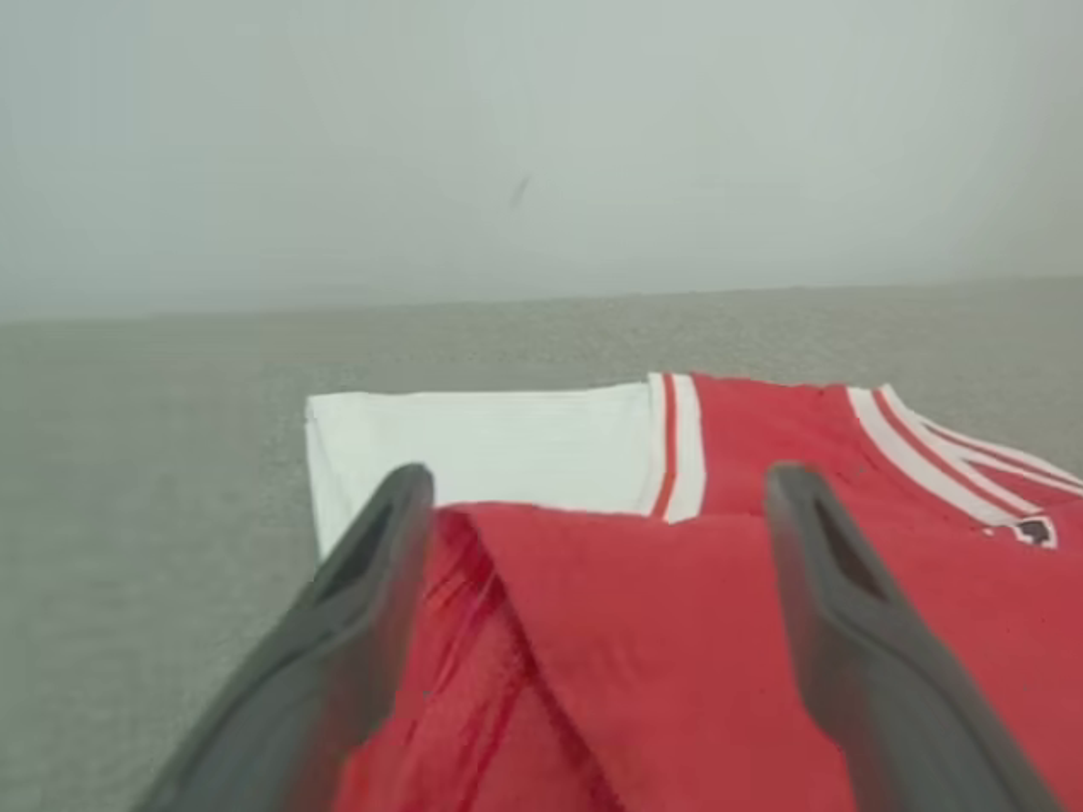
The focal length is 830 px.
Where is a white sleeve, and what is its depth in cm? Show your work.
Position in the image: (560, 451)
Opposite edges: (310, 475), (661, 431)
Size in the image = √((661 − 310)² + (475 − 431)²) = 354 px
Real size ≈ 11.6 cm
Depth = focal length × real size ÷ size in the image = 830 × 11.6 ÷ 354 = 27.2 cm
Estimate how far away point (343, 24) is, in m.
0.411
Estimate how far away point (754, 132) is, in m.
0.524
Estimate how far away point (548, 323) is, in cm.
36.5
